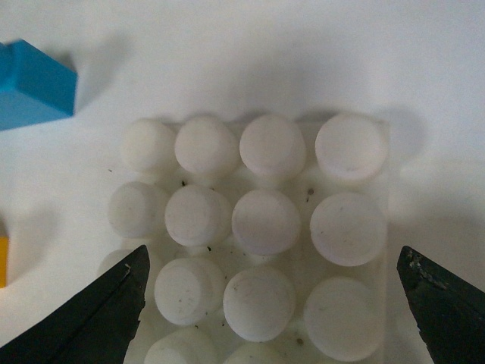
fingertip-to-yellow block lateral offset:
left 16.6 cm
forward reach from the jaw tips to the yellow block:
7.6 cm
